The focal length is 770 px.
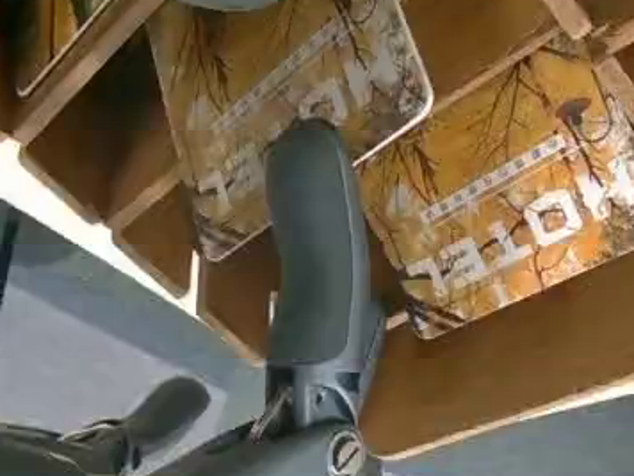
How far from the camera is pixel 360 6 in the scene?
12.1 cm

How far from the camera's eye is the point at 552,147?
13.8 centimetres

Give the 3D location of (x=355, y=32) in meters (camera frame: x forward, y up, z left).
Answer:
(0.122, 0.031, -0.006)

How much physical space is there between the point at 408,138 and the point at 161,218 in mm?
60

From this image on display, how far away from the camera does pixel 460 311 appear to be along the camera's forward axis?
151 mm

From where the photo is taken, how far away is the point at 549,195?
138mm

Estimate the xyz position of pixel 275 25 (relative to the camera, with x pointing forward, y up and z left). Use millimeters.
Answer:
(132, 35, 7)

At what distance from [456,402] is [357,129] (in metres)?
0.079

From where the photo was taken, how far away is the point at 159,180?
15.6cm

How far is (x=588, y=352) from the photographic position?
15.5 centimetres

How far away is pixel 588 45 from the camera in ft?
0.400

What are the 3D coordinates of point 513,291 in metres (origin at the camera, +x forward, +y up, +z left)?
(0.143, -0.010, -0.037)

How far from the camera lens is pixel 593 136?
5.26 inches

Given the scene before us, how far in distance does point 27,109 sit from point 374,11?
6.8 centimetres

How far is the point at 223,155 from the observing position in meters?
0.139

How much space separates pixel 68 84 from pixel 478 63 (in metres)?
0.072
